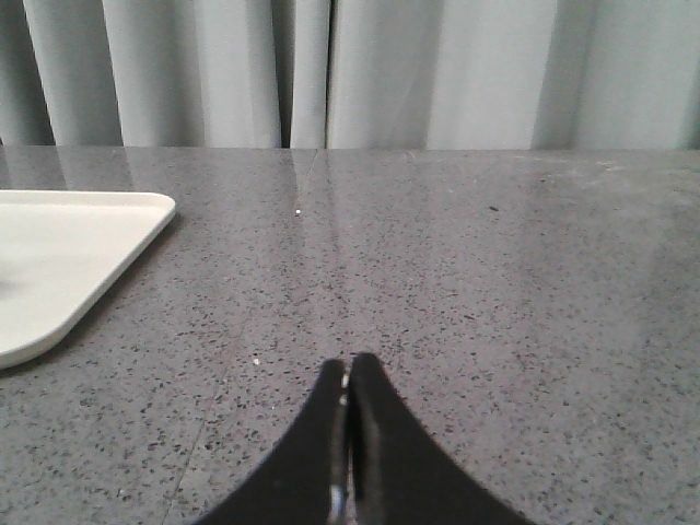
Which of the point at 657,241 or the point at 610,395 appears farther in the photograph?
the point at 657,241

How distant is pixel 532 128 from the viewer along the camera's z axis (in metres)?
0.607

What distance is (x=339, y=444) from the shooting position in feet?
0.261

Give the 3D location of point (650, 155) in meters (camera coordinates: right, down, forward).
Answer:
(0.325, -0.101, 0.582)

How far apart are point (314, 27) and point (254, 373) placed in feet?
1.412

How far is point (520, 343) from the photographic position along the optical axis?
0.275m

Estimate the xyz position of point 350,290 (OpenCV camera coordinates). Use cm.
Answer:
(0.2, 2.4, 32.4)

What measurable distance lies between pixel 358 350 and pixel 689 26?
53.6 centimetres

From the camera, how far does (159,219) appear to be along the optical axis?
42.0 centimetres

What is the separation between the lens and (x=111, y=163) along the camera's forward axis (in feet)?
1.867

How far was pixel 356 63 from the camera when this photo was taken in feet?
1.910

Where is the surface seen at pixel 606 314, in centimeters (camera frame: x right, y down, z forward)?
(14.3, 3.6, 29.9)

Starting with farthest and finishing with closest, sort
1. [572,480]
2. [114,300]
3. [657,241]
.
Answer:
[657,241] > [114,300] > [572,480]

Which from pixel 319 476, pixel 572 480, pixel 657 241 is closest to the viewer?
pixel 319 476

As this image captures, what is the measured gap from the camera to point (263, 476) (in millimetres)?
72

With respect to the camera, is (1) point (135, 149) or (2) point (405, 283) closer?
(2) point (405, 283)

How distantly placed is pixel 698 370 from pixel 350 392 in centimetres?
23.1

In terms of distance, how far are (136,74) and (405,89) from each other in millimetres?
304

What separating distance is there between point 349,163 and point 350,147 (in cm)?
6.5

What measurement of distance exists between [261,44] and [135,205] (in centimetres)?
24.7

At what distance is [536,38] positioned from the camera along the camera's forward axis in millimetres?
569

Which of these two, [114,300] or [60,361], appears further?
[114,300]

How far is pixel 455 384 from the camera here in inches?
9.69
